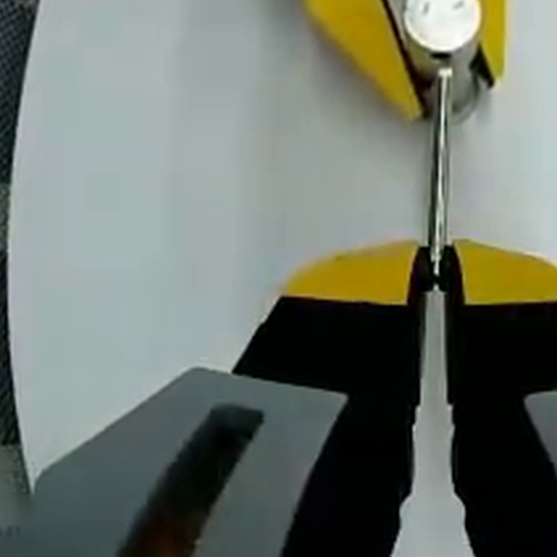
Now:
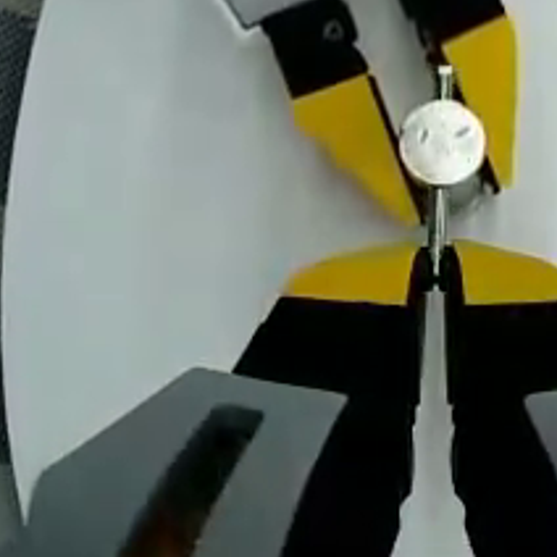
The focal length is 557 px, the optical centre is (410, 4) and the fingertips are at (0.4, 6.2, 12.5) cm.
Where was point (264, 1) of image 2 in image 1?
out of view
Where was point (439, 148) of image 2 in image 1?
[439, 19]
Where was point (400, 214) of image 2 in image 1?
[402, 103]
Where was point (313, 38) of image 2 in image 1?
out of view
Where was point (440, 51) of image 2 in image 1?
out of view
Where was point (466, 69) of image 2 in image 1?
out of view
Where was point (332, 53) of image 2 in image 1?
out of view
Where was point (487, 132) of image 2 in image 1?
[481, 8]
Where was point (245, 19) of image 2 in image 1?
out of view
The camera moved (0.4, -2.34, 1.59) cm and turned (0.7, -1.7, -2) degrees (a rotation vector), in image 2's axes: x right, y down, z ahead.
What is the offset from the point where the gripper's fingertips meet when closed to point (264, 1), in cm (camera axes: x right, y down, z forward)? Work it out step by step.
In image 1: out of view, so can't triangulate
Estimated depth ~ 13.8 cm
Right of the camera = (x - centre x) * depth / focal length = (264 - 410) * 13.8 / 557 = -3.6 cm
Down from the camera = (y - centre y) * depth / focal length = (1 - 4) * 13.8 / 557 = -0.1 cm
From the fingertips = (right, down, depth) - fingertips = (-3.6, -0.1, 13.8) - (0.4, 6.2, 12.5) = (-4.0, -6.3, 1.3) cm
Would the fingertips close on that exact spot? no
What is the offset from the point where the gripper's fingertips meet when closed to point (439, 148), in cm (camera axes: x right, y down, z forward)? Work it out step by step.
In image 1: (439, 19)
Lens distortion: small
Without the rotation = (439, 19) rotated by (-0.7, 1.7, 2) degrees = (455, 27)
Parallax in y = 27 - 148 = -121 px
Pixels from centre = 27 - 4 = 23 px
Depth = (focal length * move down - pixels from centre * move ahead) / parallax = (557 * (-2.34) - 23 * 1.59) / (-121) = (-1303.38 - 36.57) / (-121) = -1339.95 / (-121) = 11.1 cm
Right of the camera = (x - centre x) * depth / focal length = (439 - 410) * 11.1 / 557 = 0.6 cm
Down from the camera = (y - centre y) * depth / focal length = (148 - 4) * 11.1 / 557 = 2.9 cm
From the fingertips = (right, down, depth) - fingertips = (0.6, 2.9, 11.1) - (0.4, 6.2, 12.5) = (0.2, -3.3, -1.4) cm
Would the fingertips close on that exact spot? no
